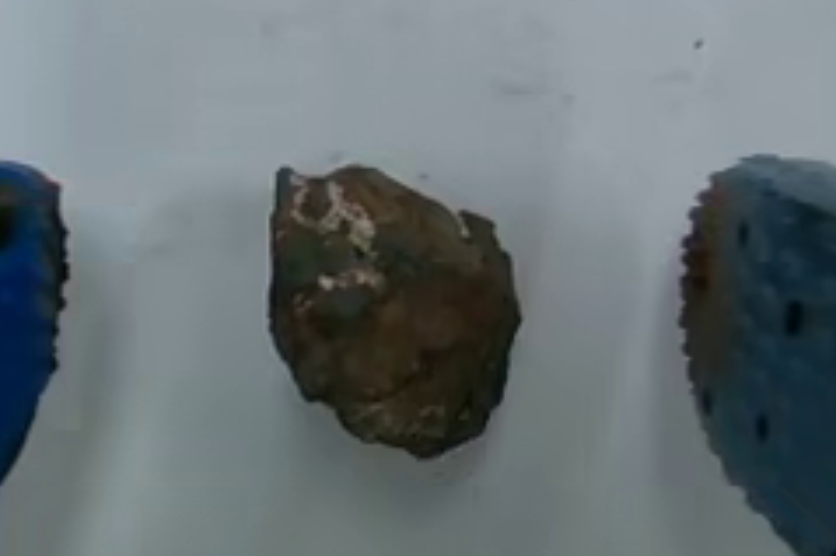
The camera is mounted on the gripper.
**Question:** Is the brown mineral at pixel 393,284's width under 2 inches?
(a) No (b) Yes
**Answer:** (b)

